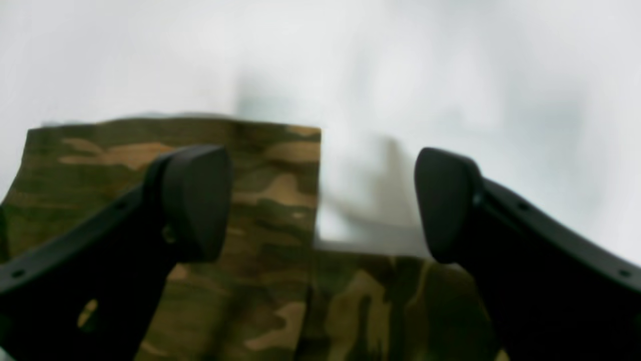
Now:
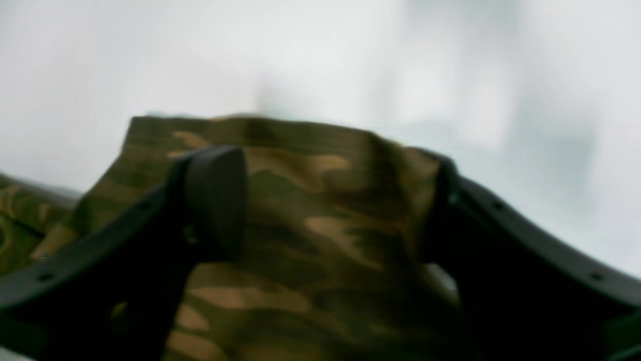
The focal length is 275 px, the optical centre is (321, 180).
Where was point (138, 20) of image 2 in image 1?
[52, 50]
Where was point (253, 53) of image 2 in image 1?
[153, 75]
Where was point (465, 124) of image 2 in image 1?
[324, 122]
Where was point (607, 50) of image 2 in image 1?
[418, 59]
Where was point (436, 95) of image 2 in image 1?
[301, 101]
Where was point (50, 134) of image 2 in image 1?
out of view
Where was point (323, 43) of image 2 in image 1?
[209, 64]
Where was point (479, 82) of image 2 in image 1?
[331, 89]
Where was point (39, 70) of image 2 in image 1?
out of view
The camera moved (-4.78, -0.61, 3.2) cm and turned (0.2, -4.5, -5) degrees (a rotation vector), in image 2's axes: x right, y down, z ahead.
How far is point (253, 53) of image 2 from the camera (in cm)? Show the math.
Match in image 1: (153, 75)
Lens distortion: small
With the camera's turn undone = (153, 75) rotated by (-0.2, 4.5, 5) degrees = (191, 68)
Disparity in x = 191 - 253 = -62 px
Pixels from centre = 191 - 321 = -130 px
Depth = (focal length × move right - pixels from centre × move ahead) / disparity = (275 × (-4.78) - (-130) × 3.2) / (-62) = (-1314.5 - (-416)) / (-62) = -898.5 / (-62) = 14.5 cm
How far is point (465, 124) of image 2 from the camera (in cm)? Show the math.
Match in image 1: (324, 122)
Lens distortion: small
With the camera's turn undone = (324, 122) rotated by (-0.2, 4.5, 5) degrees = (351, 124)
Disparity in x = 351 - 465 = -114 px
Pixels from centre = 351 - 321 = 30 px
Depth = (focal length × move right - pixels from centre × move ahead) / disparity = (275 × (-4.78) - 30 × 3.2) / (-114) = (-1314.5 - 96) / (-114) = -1410.5 / (-114) = 12.4 cm
